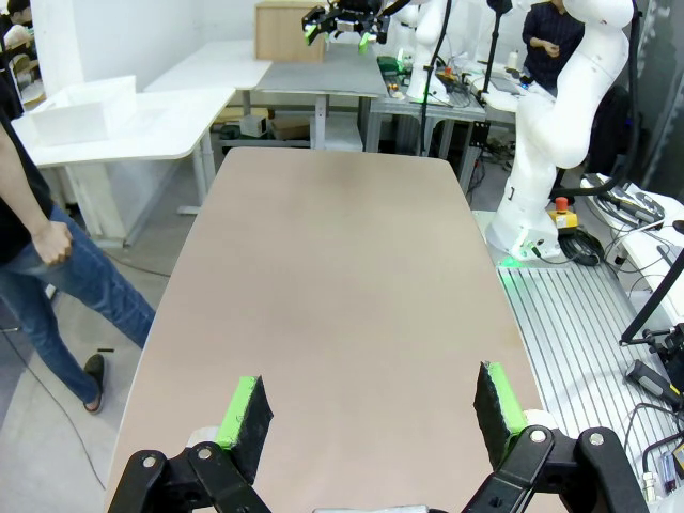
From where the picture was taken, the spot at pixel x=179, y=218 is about 227cm away.
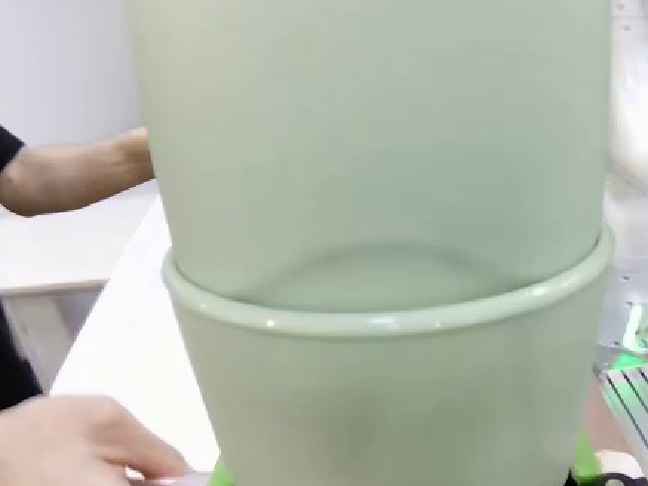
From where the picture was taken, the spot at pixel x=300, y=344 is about 7cm away.
